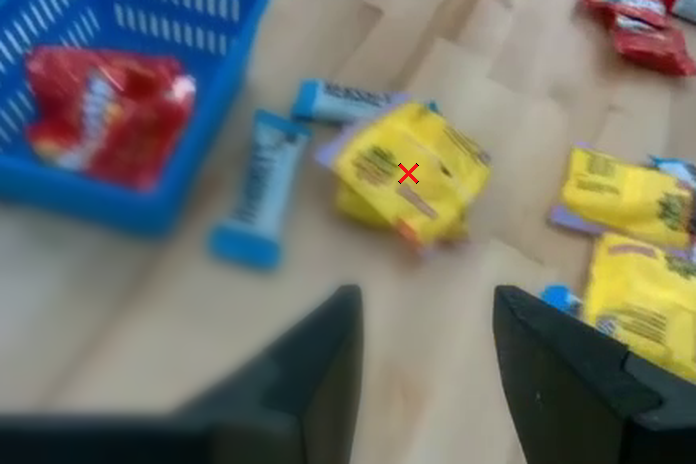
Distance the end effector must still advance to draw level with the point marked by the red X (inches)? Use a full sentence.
Counting only the direction the gripper points, the point marked by the red X is ahead of the jaw tips by 6.5 inches.
